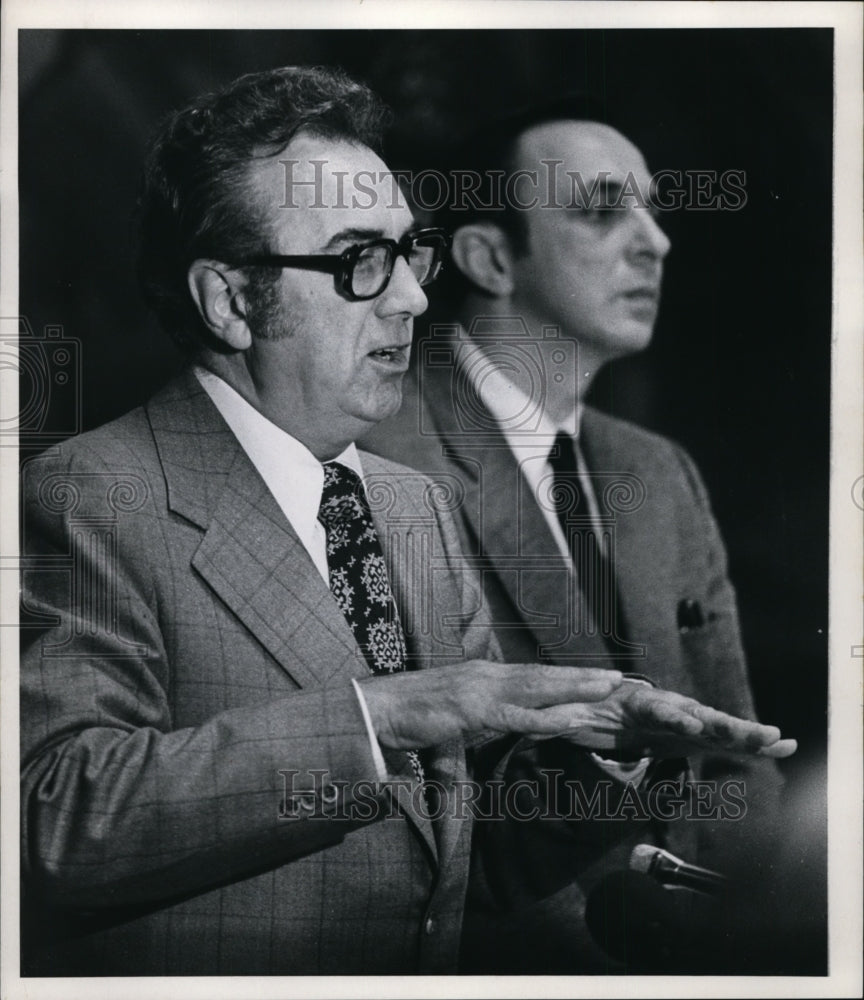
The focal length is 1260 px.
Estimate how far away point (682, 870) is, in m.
3.412
